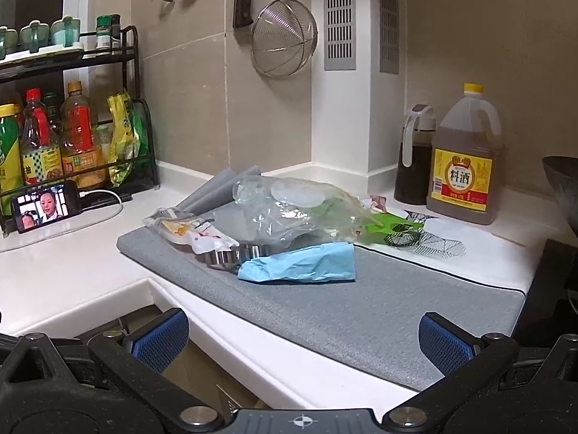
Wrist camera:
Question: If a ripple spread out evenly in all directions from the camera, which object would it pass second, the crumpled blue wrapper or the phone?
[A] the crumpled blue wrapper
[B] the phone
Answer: [B]

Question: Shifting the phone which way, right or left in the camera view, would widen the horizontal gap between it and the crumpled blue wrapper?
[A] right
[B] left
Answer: [B]

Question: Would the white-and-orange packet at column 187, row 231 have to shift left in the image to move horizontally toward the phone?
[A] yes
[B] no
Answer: [A]

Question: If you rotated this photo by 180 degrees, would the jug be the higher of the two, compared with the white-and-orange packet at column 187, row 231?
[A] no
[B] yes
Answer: [A]

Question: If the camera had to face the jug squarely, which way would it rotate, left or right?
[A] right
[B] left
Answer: [A]

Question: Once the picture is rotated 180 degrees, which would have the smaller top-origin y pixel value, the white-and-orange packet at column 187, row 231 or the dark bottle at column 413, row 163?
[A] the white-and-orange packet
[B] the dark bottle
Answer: [A]

